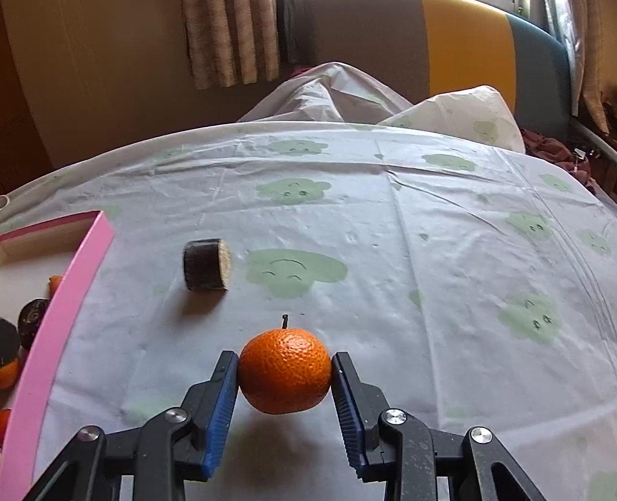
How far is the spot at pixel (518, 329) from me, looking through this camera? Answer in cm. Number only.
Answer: 16
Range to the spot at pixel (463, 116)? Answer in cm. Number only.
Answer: 47
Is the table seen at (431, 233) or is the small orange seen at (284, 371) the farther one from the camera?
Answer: table
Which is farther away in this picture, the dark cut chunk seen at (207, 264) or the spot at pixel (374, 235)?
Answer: spot at pixel (374, 235)
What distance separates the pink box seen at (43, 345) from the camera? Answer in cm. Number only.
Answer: 12
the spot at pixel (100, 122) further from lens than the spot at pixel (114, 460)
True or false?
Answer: true
